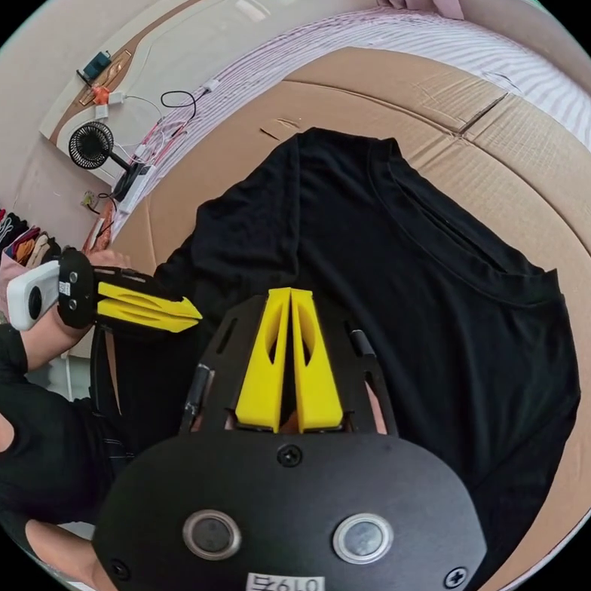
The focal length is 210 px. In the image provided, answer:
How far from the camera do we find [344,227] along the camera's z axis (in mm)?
228

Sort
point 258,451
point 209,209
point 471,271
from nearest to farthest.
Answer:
point 258,451 < point 471,271 < point 209,209

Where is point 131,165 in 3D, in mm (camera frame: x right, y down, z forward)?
(-732, -581, 661)

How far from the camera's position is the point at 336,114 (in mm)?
299

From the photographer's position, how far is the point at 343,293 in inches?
8.04

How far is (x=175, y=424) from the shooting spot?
0.253 meters

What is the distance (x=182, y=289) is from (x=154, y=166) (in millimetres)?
643

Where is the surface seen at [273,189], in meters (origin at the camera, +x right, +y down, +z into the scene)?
(-0.031, -0.153, 0.283)

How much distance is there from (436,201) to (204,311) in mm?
316

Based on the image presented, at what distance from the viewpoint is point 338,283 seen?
0.686 feet

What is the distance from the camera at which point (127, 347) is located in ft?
1.094

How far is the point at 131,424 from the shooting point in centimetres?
29.9

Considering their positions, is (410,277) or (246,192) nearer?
(410,277)

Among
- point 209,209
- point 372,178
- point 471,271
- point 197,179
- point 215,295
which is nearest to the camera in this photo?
point 471,271

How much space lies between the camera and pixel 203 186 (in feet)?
1.251

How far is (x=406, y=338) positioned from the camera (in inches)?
6.86

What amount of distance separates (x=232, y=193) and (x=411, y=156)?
271 millimetres

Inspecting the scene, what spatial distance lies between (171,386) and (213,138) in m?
0.586

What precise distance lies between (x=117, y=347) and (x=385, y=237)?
0.534m

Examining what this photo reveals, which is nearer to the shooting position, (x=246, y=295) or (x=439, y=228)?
(x=439, y=228)

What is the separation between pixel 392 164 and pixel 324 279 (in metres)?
0.177

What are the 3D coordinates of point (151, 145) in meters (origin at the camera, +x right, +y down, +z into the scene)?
(-0.660, -0.687, 0.683)

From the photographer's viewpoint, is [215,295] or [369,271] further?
[215,295]
